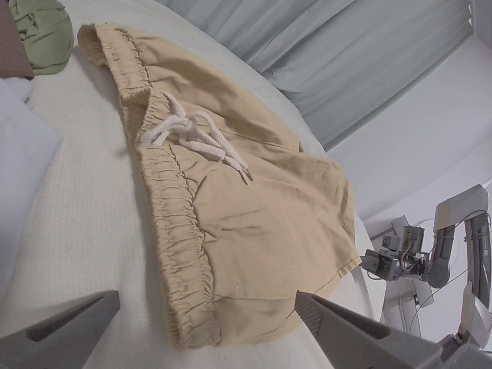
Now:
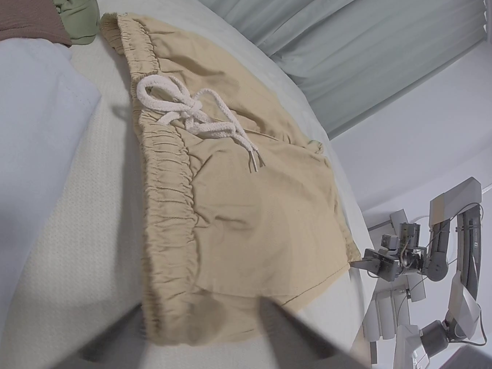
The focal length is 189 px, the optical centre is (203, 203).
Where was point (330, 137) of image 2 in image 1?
[326, 149]
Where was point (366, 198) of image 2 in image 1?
[367, 208]
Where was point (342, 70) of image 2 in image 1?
[333, 82]
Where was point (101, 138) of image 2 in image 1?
[61, 194]
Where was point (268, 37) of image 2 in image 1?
[258, 54]
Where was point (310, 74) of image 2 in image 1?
[302, 88]
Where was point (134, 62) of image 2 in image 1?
moved
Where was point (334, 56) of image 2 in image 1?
[324, 68]
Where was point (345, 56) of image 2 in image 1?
[336, 67]
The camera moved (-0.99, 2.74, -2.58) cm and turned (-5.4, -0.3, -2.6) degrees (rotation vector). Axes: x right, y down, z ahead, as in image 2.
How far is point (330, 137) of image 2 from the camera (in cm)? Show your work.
In image 1: (326, 149)
Lens distortion: too large to triangulate
Estimated depth ≈ 180.9 cm
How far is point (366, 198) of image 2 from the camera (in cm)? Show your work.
In image 1: (367, 208)
Lens distortion: too large to triangulate
Estimated depth ≈ 174.4 cm
